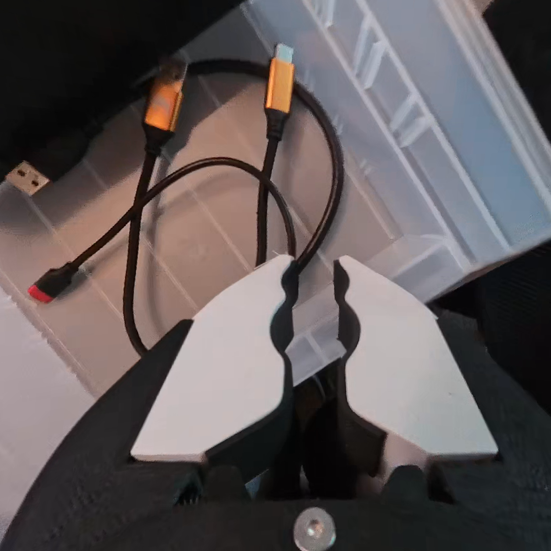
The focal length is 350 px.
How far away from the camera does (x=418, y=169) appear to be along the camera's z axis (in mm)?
121

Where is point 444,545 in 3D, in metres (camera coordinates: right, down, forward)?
(0.023, 0.036, 0.044)

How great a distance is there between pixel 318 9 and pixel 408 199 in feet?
0.239

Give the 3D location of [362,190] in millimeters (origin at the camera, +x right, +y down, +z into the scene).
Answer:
(44, -42, 173)

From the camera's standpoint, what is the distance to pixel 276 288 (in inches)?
4.23

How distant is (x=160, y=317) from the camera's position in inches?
7.58

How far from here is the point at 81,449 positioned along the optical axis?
0.068 meters

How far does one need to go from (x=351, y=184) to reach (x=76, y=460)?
5.94 inches

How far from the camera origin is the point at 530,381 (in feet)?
0.766

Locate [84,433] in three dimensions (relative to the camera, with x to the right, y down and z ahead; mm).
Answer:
(-35, 30, 71)

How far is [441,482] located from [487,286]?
0.205m

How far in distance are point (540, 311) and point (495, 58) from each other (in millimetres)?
216

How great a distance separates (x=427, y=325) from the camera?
8.7 centimetres

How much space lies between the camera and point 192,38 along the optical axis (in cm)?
17.5

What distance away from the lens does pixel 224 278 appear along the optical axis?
186 mm

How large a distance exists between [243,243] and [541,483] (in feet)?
0.499

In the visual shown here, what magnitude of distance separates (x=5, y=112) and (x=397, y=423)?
176 millimetres

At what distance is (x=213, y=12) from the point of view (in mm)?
164
